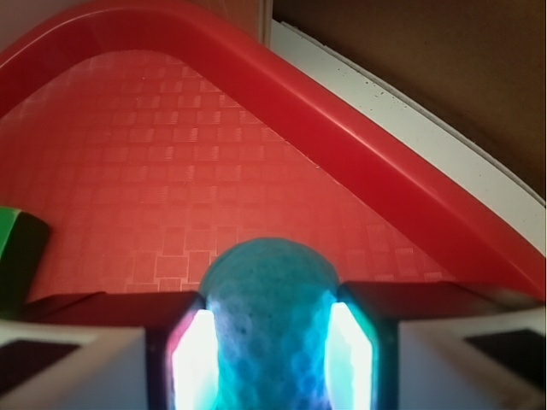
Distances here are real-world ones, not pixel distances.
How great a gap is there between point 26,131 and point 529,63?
19.5cm

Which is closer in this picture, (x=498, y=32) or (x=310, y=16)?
(x=498, y=32)

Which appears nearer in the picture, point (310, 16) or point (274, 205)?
point (274, 205)

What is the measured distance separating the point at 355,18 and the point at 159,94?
94 mm

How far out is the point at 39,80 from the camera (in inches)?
4.54

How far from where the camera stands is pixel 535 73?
87mm

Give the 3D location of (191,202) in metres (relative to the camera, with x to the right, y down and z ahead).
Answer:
(-0.024, -0.003, 0.100)

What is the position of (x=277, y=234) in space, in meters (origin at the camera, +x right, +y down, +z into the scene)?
(0.006, 0.009, 0.097)

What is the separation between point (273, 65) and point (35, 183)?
0.099 metres

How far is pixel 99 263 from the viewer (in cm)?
9.0

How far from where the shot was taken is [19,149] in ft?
0.345

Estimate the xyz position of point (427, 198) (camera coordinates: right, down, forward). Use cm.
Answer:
(5.1, -0.3, 8.4)

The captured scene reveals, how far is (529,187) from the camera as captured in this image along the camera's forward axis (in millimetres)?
113

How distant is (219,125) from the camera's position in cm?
11.3

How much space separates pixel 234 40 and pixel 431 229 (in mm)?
98

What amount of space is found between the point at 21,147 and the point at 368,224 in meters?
0.138

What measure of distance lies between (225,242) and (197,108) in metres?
0.058

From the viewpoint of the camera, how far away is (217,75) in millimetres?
116

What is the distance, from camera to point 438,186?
8.3 centimetres

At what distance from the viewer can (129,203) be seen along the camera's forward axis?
0.099 m

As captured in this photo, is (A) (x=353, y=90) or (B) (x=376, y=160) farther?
(A) (x=353, y=90)
